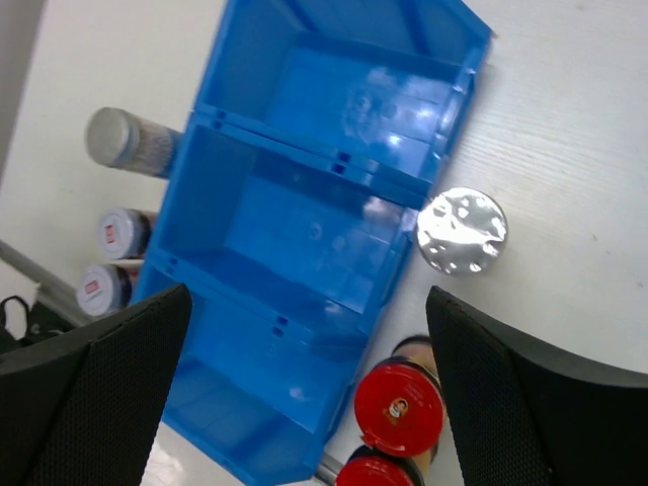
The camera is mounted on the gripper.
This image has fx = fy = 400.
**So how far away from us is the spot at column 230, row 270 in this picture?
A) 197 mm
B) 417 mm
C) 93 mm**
B

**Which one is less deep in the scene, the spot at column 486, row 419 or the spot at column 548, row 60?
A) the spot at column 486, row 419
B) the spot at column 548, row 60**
A

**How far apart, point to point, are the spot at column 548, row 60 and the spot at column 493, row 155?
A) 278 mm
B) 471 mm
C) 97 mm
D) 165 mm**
C

